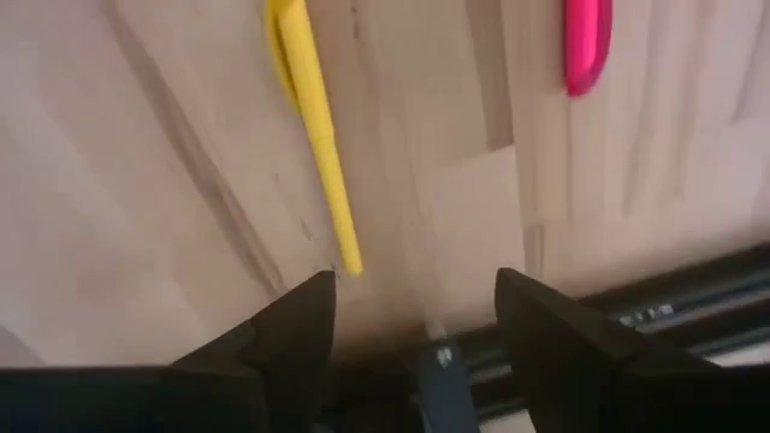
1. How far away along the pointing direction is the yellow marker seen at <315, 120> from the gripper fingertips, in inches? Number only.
2.8
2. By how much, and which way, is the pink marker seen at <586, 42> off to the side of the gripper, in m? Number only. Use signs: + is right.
+0.072
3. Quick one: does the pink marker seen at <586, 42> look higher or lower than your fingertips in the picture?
higher
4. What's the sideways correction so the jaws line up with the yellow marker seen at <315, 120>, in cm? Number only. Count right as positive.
-3.8
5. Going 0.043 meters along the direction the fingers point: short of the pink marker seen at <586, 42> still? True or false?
true
